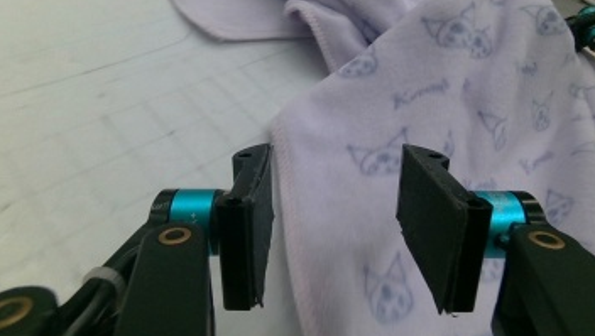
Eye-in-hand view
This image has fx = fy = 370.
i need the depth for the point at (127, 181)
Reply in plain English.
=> The estimated depth of the point at (127, 181) from the camera is 15.1 cm.
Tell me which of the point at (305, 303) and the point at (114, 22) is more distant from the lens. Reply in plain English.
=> Seen from the camera, of the point at (305, 303) and the point at (114, 22) the further one is the point at (114, 22).
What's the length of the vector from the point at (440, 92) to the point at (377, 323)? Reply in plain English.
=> From the point at (440, 92) to the point at (377, 323) it is 12.2 cm.
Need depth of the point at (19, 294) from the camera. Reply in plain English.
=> The distance from the camera to the point at (19, 294) is 5.7 cm.
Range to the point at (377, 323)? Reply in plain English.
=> From the viewpoint of this photo, the point at (377, 323) is 12.1 cm away.
